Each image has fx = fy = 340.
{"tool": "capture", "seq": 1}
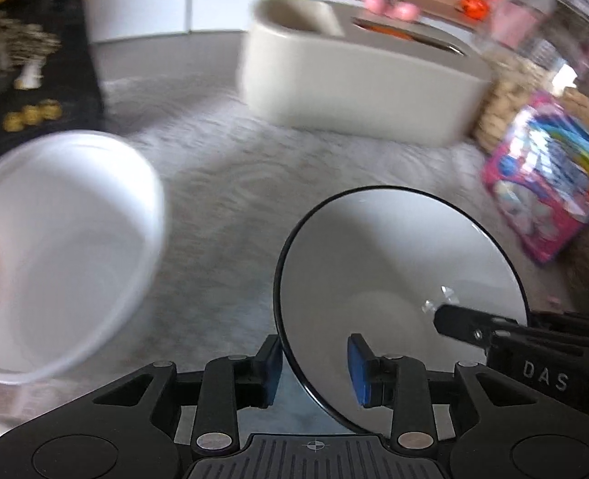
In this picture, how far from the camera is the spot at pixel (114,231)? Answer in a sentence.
The spot at pixel (114,231) is at a depth of 9.1 inches.
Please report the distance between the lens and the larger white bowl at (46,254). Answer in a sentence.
The larger white bowl at (46,254) lies at roughly 8.4 inches from the camera.
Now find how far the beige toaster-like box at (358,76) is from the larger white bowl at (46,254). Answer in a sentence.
A straight line from the larger white bowl at (46,254) to the beige toaster-like box at (358,76) would be 11.3 inches long.
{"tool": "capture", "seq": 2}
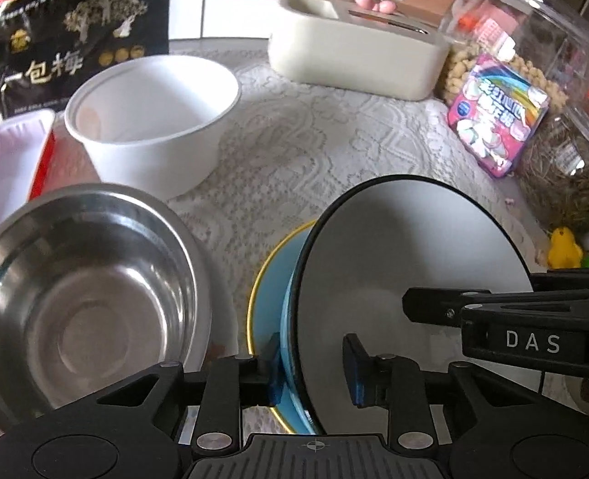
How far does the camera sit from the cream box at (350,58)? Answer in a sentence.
The estimated depth of the cream box at (350,58) from the camera is 15.4 inches.
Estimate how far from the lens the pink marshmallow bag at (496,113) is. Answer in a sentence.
The pink marshmallow bag at (496,113) appears at a camera distance of 14.5 inches.
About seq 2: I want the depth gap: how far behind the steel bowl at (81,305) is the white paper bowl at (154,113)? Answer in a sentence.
Relative to the camera, the white paper bowl at (154,113) is deeper than the steel bowl at (81,305) by 3.9 inches.
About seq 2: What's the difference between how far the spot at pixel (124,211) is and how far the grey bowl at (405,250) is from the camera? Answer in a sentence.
Depth-wise, the spot at pixel (124,211) exceeds the grey bowl at (405,250) by 1.2 inches.
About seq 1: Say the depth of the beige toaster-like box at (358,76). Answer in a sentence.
The depth at the beige toaster-like box at (358,76) is 10.2 inches.
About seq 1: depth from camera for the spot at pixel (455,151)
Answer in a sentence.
The distance from the camera to the spot at pixel (455,151) is 13.1 inches.
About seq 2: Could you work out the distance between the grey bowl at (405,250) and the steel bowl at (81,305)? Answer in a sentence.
The estimated distance from the steel bowl at (81,305) to the grey bowl at (405,250) is 8.3 inches.
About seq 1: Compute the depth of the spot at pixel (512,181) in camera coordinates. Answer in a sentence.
Looking through the camera, the spot at pixel (512,181) is about 11.4 inches away.
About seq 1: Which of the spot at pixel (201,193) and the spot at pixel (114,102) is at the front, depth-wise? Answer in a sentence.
Of the spot at pixel (201,193) and the spot at pixel (114,102), the one in front from the camera's view is the spot at pixel (201,193).
